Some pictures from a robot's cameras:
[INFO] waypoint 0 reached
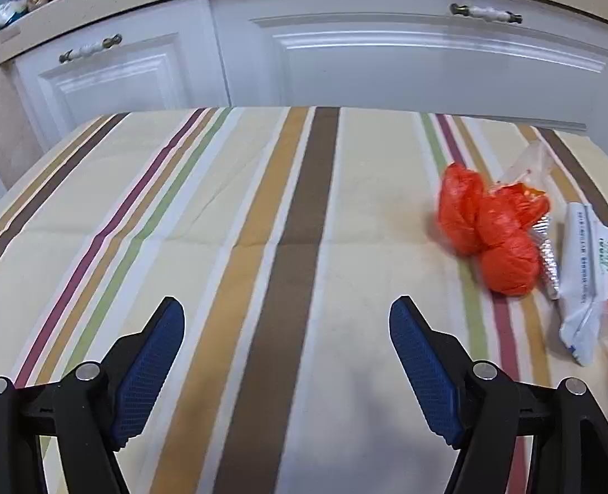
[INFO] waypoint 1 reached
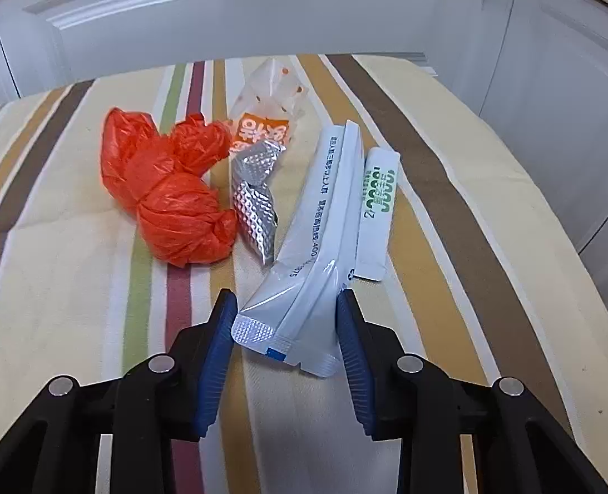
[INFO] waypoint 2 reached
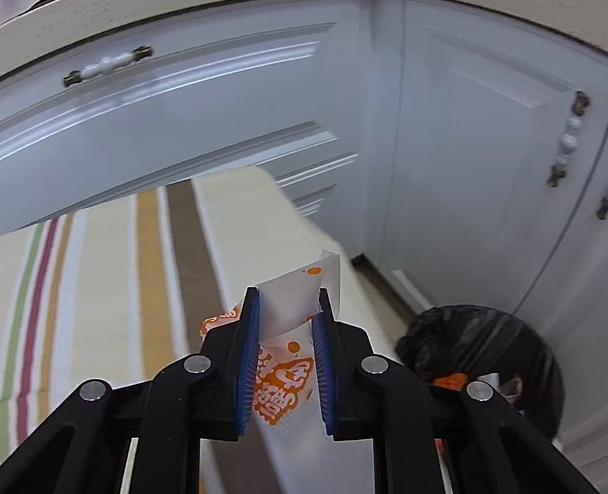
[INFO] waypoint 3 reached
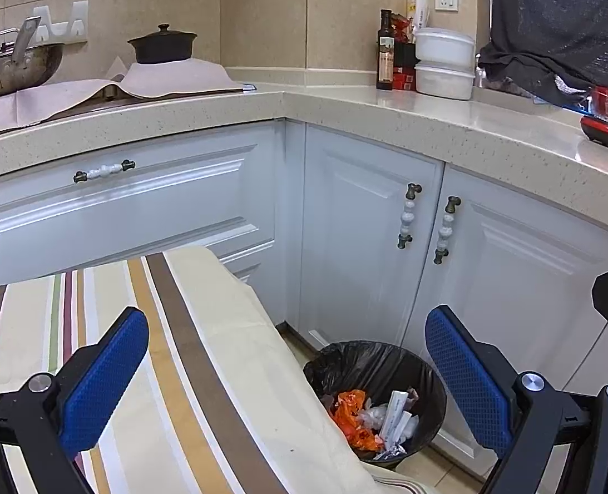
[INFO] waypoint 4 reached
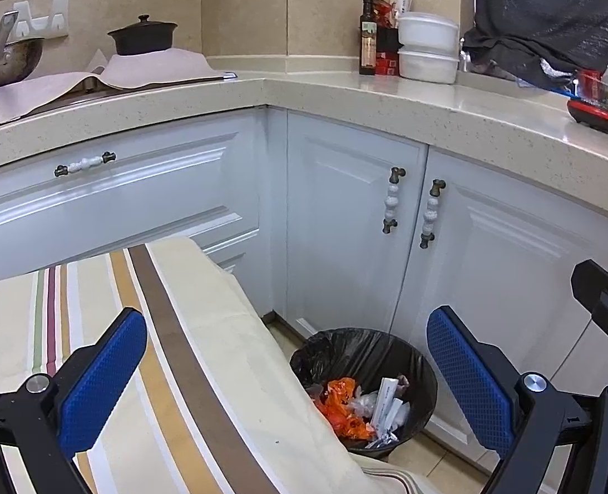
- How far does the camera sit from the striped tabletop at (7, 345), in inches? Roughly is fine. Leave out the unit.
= 12
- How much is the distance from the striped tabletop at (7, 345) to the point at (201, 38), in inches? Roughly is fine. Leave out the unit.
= 47
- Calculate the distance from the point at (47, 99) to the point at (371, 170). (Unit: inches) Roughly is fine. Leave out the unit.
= 24
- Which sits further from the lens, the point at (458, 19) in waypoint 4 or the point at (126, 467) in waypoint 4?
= point at (458, 19) in waypoint 4
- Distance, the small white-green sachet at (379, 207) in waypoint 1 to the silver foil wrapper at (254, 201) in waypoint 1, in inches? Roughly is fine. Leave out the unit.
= 3
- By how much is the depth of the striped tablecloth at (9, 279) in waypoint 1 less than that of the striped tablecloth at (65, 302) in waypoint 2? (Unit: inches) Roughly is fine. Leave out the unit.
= 3
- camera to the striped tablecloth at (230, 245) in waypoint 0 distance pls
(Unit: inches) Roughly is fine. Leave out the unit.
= 10
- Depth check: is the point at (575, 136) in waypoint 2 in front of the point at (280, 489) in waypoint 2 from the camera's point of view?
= nope
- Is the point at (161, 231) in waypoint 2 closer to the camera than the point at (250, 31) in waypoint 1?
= yep
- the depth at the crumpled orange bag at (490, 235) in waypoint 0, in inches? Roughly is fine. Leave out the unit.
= 8
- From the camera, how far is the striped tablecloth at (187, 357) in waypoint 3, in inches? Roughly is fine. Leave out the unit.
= 14
